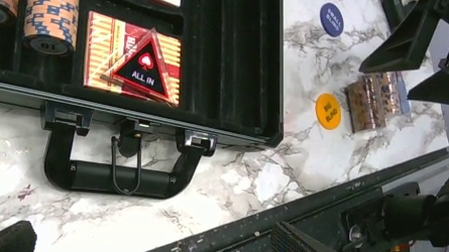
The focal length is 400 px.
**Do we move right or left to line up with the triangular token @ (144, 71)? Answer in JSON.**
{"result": "left"}

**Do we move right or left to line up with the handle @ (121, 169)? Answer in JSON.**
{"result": "left"}

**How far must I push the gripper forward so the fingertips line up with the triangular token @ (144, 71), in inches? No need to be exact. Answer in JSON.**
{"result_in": 8}

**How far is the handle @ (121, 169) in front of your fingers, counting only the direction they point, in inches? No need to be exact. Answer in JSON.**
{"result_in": 6}

